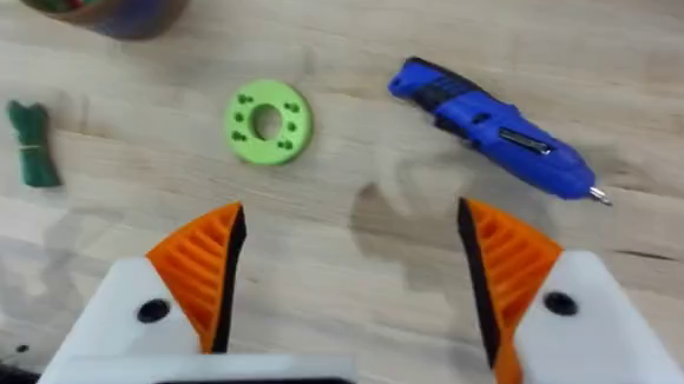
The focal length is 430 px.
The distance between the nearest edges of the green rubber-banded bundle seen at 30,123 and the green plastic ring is 210 millimetres.
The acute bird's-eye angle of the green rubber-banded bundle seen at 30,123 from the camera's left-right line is 74 deg.
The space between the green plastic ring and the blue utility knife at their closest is 83 millimetres.
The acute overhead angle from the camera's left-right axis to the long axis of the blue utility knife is 34 deg.
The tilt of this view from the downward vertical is 9 deg.
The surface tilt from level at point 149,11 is 82 deg.
